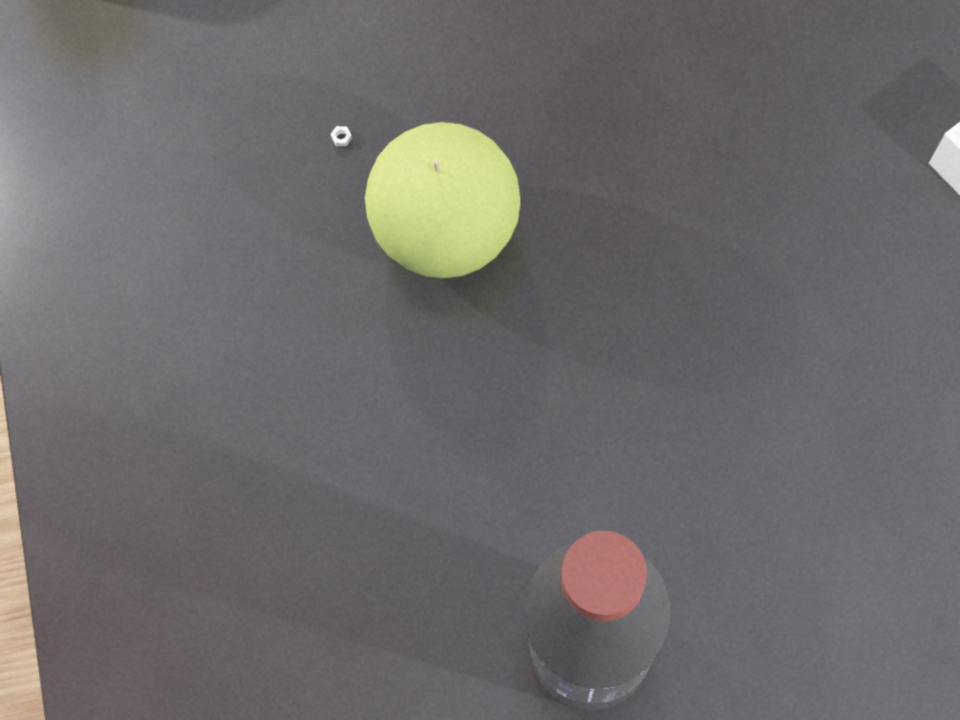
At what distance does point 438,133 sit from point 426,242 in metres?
0.057

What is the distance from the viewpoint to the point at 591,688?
0.625m

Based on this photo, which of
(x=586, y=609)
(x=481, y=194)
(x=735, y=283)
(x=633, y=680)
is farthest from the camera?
(x=735, y=283)

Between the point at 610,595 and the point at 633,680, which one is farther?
the point at 633,680

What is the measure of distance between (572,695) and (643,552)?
10.6 cm

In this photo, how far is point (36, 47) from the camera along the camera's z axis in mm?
865

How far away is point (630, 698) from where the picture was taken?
0.735 m

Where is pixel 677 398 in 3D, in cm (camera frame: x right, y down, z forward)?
(10.4, 2.0, 78.1)

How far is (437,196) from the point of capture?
743 millimetres

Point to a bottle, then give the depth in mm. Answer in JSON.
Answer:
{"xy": [596, 620], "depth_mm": 535}

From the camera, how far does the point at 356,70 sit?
85.0 cm

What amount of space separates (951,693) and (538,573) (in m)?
0.249

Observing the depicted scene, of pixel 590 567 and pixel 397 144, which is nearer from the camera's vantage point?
pixel 590 567

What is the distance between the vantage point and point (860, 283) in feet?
2.609

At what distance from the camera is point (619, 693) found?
26.34 inches

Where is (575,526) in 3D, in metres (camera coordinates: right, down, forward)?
(0.049, 0.086, 0.763)

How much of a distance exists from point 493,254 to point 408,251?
4.6 centimetres

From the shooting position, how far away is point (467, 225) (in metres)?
0.747
